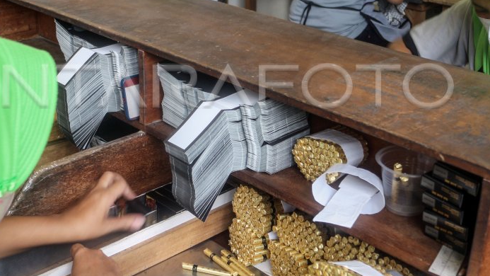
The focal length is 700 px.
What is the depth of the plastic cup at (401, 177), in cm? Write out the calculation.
Endpoints: (403, 148), (403, 216)
Physical size ≈ 15.7 cm
Apparent size = 216 − 148 = 68 px
Depth = focal length × physical size ÷ apparent size = 700 × 15.7 ÷ 68 = 161.6 cm
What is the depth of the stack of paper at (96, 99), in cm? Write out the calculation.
Endpoints: (84, 47), (84, 149)
Physical size ≈ 30.4 cm
Apparent size = 149 − 47 = 102 px
Depth = focal length × physical size ÷ apparent size = 700 × 30.4 ÷ 102 = 208.6 cm
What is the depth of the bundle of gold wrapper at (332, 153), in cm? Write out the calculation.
Endpoints: (295, 165), (363, 140)
Physical size ≈ 17.8 cm
Apparent size = √((363 − 295)² + (165 − 140)²) = 72 px
Depth = focal length × physical size ÷ apparent size = 700 × 17.8 ÷ 72 = 173.1 cm
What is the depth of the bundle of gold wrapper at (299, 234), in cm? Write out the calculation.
Endpoints: (276, 219), (324, 248)
Physical size ≈ 14.5 cm
Apparent size = √((324 − 276)² + (248 − 219)²) = 56 px
Depth = focal length × physical size ÷ apparent size = 700 × 14.5 ÷ 56 = 181.2 cm
